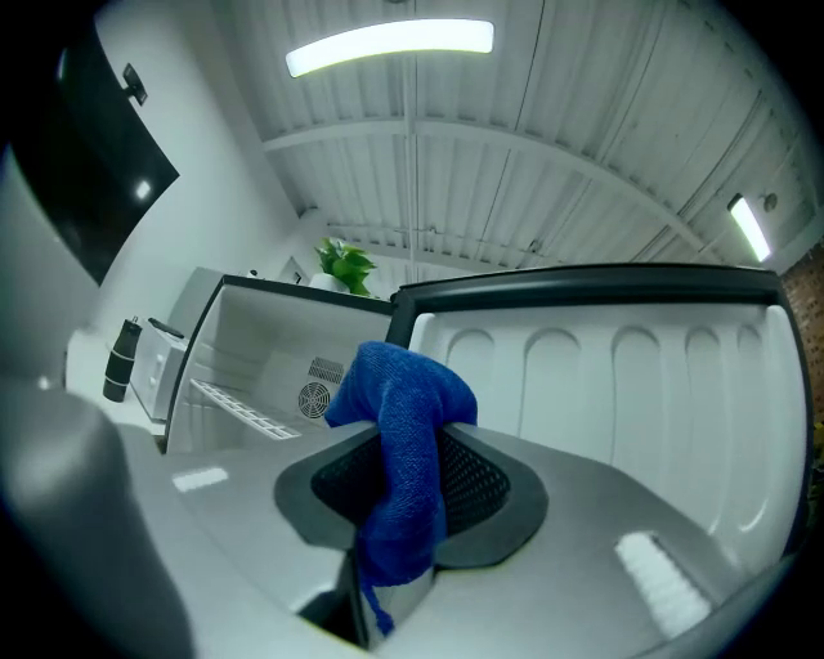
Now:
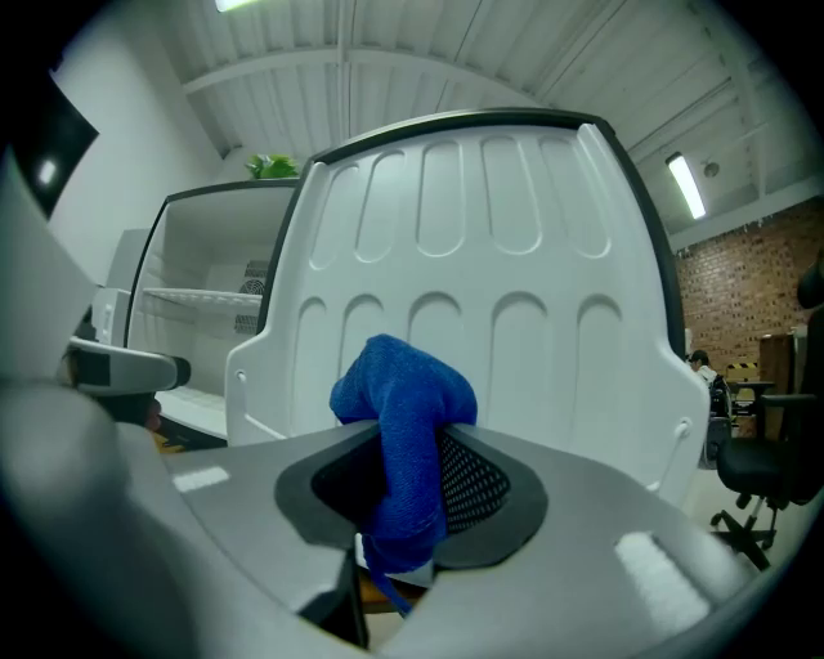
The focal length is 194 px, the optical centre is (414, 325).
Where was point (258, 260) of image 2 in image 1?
[325, 359]
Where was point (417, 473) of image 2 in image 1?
on the gripper
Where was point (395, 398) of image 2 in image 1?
on the gripper
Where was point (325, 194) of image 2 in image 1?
hidden
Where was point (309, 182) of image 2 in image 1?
hidden
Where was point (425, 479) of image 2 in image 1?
on the gripper
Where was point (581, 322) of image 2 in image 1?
moved
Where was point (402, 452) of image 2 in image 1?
on the gripper
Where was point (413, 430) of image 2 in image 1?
on the gripper
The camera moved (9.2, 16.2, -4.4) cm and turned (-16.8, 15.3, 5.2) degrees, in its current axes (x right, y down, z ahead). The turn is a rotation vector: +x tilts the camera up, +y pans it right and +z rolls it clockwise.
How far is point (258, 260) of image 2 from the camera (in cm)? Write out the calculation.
Same point in image 1: (325, 359)
Lens distortion: too large to triangulate
Depth ≈ 42.9 cm
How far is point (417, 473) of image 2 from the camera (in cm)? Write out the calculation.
Same point in image 1: it moves with the camera, so can't triangulate
Depth ≈ 7.8 cm
